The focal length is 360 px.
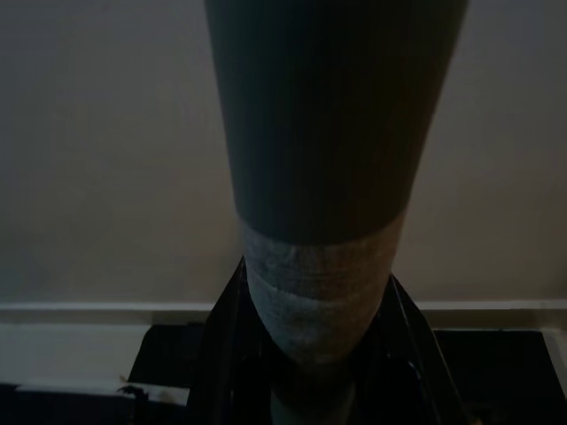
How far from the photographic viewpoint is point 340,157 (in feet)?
0.184

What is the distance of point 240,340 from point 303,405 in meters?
0.025

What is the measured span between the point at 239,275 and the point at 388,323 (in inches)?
1.21

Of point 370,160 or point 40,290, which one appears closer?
point 370,160

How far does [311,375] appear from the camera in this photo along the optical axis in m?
0.068

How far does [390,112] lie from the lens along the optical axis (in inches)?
2.01

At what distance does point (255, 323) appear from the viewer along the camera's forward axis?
64 millimetres

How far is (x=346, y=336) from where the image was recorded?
0.064 metres

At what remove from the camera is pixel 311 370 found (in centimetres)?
6.7

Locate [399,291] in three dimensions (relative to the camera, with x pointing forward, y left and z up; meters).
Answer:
(0.074, -0.024, -0.017)

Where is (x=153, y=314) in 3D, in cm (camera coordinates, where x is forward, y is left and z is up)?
(82.1, 29.6, -23.5)

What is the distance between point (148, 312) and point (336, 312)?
0.847m

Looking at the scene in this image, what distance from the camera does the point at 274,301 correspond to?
0.198ft

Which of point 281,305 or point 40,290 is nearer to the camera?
point 281,305

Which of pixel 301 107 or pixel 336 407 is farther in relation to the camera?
pixel 336 407

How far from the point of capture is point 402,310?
0.070m
